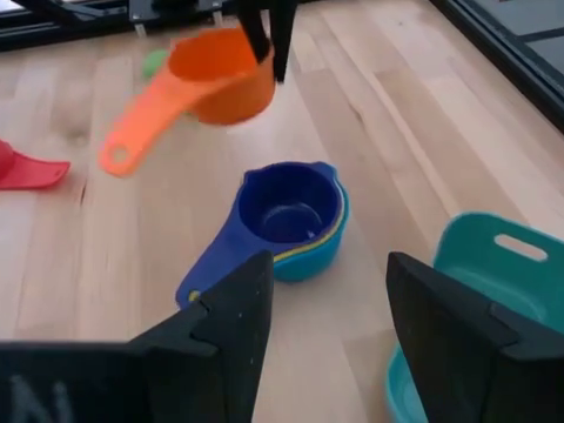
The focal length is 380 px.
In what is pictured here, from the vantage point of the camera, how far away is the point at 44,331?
0.287 metres

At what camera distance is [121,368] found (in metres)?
0.036

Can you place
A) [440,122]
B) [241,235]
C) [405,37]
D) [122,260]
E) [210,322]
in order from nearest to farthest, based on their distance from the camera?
[210,322]
[241,235]
[122,260]
[440,122]
[405,37]

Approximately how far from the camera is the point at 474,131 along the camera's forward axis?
0.391 meters

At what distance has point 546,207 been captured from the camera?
0.332 m

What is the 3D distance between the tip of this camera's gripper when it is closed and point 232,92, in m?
0.161

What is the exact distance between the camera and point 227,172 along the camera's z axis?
0.373 m

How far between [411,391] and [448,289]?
0.206 meters

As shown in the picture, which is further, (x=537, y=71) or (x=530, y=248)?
(x=537, y=71)

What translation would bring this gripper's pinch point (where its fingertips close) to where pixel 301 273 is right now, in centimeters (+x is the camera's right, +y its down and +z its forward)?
(0.2, 2.9, 18.1)

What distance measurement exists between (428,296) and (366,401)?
20.4 cm

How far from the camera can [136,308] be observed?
295mm

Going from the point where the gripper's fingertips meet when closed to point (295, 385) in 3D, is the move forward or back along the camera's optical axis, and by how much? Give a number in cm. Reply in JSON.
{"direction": "forward", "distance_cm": 14.9}

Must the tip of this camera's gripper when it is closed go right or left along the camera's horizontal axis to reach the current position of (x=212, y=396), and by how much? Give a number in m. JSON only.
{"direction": "left", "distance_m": 0.025}

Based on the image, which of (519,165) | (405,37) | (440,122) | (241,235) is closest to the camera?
(241,235)

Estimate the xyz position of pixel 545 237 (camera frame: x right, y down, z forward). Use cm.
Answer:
(18.4, 1.8, 25.9)

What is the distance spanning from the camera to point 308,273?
11.59 inches

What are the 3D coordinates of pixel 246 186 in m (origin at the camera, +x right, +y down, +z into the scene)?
(-0.026, -0.019, 0.286)

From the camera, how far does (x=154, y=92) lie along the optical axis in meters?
0.228

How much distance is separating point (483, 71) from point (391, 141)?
17.5 centimetres

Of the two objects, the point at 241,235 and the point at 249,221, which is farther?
the point at 249,221

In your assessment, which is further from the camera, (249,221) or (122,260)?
(122,260)

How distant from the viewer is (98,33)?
0.521 meters

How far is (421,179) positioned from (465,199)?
0.143ft

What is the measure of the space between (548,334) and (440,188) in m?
0.310

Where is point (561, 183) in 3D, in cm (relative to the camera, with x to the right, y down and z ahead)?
(26.1, -2.6, 34.5)

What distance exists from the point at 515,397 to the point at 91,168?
40.3 centimetres
